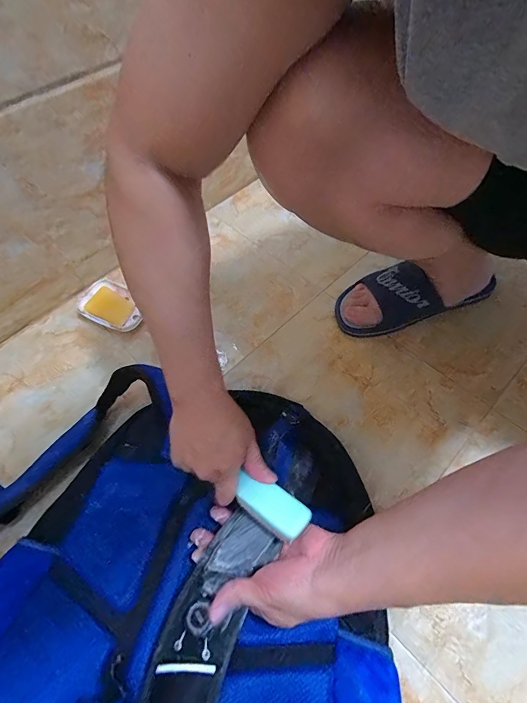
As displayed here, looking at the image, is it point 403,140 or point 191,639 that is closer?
point 403,140

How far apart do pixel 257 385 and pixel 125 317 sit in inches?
9.44

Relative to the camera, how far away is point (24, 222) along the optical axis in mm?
492

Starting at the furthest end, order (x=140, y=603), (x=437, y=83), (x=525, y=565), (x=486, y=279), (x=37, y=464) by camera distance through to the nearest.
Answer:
(x=486, y=279) > (x=37, y=464) > (x=140, y=603) > (x=525, y=565) > (x=437, y=83)

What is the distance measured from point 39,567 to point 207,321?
299 millimetres

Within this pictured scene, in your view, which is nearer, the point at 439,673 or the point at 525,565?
the point at 525,565

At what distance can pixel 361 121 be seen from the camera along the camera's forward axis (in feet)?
0.78

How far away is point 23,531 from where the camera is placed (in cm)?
43.5

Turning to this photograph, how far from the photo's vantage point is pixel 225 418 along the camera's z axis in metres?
0.38

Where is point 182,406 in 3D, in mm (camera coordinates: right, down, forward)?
(-84, 57, 381)

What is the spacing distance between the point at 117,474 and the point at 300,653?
10.21 inches

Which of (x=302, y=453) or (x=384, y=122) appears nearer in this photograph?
(x=384, y=122)

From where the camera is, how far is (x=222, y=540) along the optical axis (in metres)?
0.37

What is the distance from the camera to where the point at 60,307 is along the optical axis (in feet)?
1.99

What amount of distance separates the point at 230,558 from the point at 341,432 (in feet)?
0.68

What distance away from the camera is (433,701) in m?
0.35

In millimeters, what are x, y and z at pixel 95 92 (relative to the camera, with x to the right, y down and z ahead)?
(-208, -321, 455)

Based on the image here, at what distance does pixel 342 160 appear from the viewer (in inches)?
10.10

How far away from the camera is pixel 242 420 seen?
1.243 feet

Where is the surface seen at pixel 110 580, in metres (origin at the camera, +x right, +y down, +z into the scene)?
(-0.154, 0.231, 0.370)

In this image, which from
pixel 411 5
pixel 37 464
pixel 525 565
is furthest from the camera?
pixel 37 464

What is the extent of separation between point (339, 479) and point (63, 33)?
578 millimetres

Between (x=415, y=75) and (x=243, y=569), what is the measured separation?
1.303 feet
